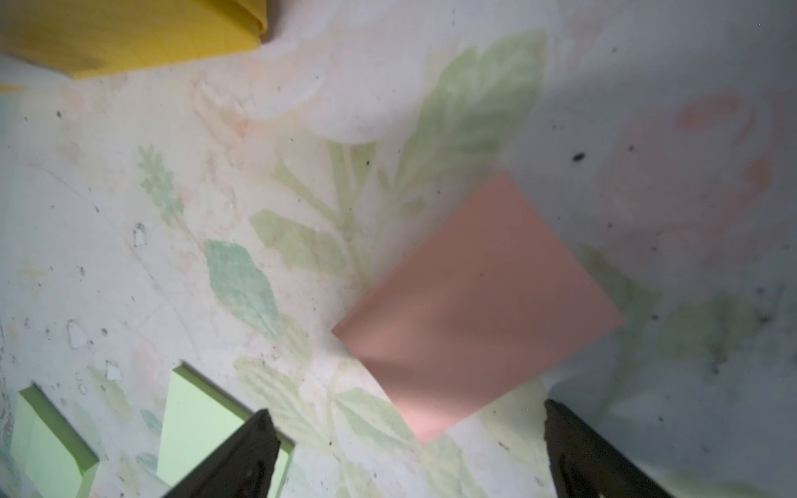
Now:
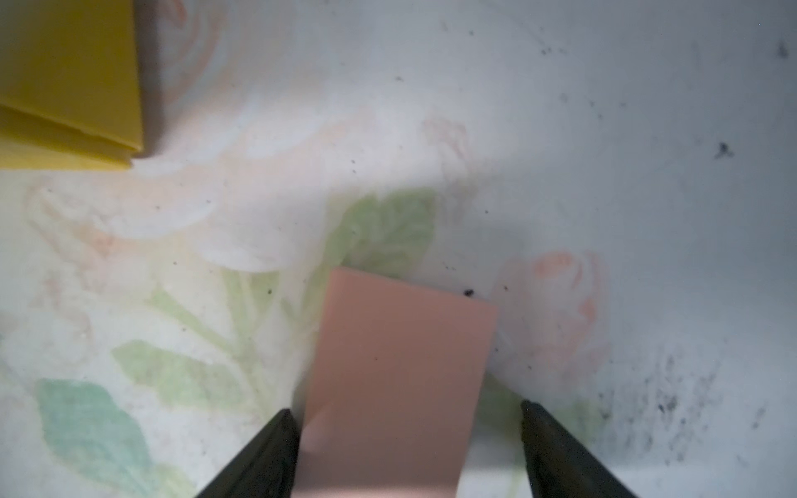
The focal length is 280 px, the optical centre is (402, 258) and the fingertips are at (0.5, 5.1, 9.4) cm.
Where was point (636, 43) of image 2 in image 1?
out of view
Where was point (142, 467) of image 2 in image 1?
[271, 315]
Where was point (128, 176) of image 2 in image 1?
[257, 61]
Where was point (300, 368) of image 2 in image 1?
[393, 239]
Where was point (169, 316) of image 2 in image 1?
[288, 188]
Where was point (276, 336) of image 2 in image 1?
[372, 207]
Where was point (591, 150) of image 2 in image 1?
out of view
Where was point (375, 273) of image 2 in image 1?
[469, 139]
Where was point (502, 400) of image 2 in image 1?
[610, 287]
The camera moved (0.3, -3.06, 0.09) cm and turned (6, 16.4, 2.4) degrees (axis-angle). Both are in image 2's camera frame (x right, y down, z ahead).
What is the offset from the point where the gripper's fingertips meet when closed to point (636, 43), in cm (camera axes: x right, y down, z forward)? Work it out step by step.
In image 1: out of view, so can't triangulate
Depth ≈ 8.6 cm
Right of the camera ≈ 7.2 cm
Down from the camera ≈ -6.2 cm
From the fingertips = (right, down, depth) - fingertips = (7.2, -6.2, 8.6) - (0.5, 5.1, 9.4) = (6.7, -11.3, -0.8) cm
If I closed now, would that point be between the fingertips? no
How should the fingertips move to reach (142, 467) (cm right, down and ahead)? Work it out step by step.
In image 1: (271, 315)
Lens distortion: small, but non-square pixels can throw off triangulation
Depth ≈ 9.9 cm
Right of the camera ≈ -9.3 cm
Down from the camera ≈ 6.9 cm
From the fingertips = (right, down, depth) - fingertips = (-9.3, 6.9, 9.9) - (0.5, 5.1, 9.4) = (-9.8, 1.8, 0.5) cm
If I closed now, would that point be between the fingertips? no
